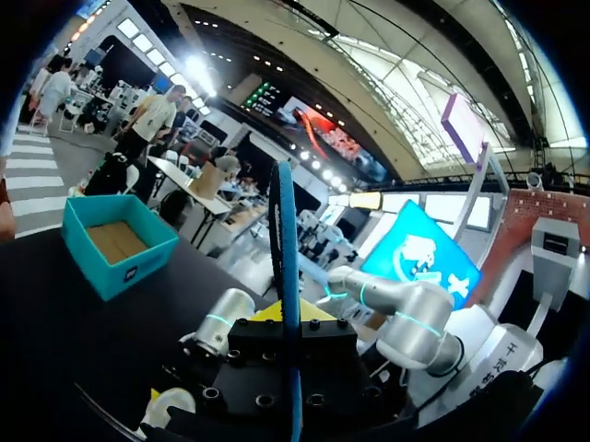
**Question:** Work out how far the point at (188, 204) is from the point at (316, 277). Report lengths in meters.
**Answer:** 2.09 m

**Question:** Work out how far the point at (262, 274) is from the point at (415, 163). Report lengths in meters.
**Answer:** 6.03 m

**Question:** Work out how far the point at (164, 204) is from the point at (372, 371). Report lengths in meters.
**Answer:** 3.20 m

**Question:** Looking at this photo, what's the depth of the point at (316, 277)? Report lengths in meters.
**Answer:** 2.43 m

